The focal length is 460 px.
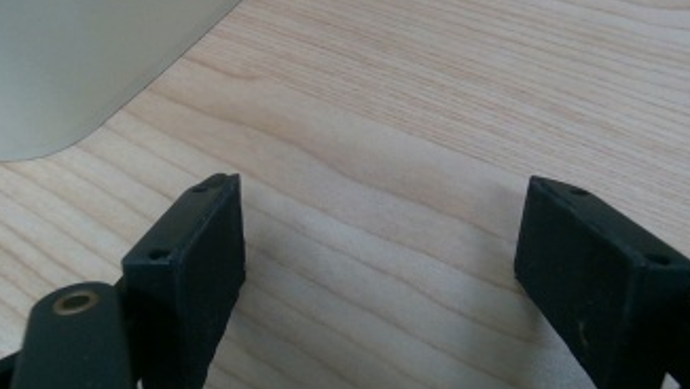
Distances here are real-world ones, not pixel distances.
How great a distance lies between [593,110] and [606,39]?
31 mm

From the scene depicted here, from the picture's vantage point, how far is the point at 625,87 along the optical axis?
0.13 metres

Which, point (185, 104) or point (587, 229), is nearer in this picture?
point (587, 229)

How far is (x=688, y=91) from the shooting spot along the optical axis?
0.13 m

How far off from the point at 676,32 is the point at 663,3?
1.4cm

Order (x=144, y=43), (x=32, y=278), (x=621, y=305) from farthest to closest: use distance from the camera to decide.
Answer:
1. (x=144, y=43)
2. (x=32, y=278)
3. (x=621, y=305)

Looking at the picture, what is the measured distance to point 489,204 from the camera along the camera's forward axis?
11.5cm

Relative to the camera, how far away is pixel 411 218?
0.11 meters

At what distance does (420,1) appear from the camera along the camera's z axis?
15.1 cm

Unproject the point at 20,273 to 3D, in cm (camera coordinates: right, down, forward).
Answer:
(-7.6, 1.9, 10.5)

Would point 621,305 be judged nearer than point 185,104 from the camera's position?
Yes

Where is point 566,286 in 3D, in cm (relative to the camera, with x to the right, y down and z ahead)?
(3.7, 1.5, 7.7)

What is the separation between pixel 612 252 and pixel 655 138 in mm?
78

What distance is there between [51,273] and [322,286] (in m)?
0.06

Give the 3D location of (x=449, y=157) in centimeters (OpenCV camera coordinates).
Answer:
(2.8, -1.0, 12.2)

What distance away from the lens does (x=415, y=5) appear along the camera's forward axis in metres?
0.15

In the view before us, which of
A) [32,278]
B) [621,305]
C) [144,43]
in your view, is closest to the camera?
[621,305]

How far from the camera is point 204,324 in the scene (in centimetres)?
7.2

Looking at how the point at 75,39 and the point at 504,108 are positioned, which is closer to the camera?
the point at 75,39

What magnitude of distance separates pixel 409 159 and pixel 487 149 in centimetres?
2.1

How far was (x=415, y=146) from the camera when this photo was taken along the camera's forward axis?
0.12 m

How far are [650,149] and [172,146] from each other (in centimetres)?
12.8

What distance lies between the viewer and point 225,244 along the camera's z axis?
82 mm
